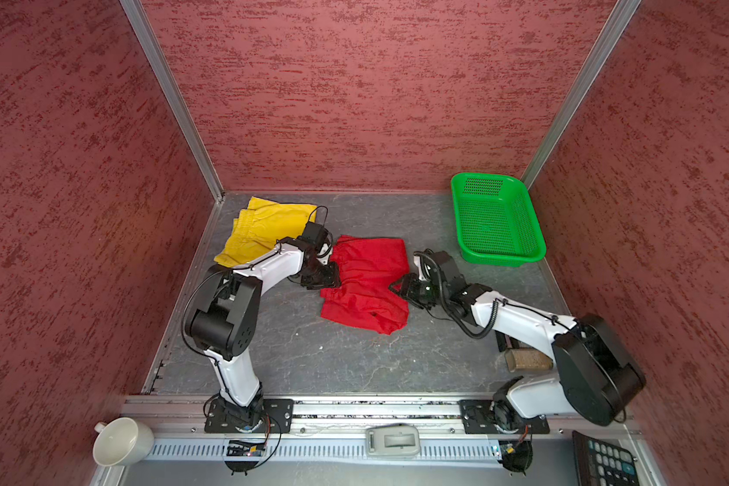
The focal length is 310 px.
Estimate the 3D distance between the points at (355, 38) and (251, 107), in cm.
38.4
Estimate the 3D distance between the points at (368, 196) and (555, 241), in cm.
66.8
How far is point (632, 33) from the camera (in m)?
0.78
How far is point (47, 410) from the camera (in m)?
0.57
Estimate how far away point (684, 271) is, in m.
0.65
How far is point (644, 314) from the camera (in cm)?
73.6
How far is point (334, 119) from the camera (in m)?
1.02
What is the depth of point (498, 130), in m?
1.05
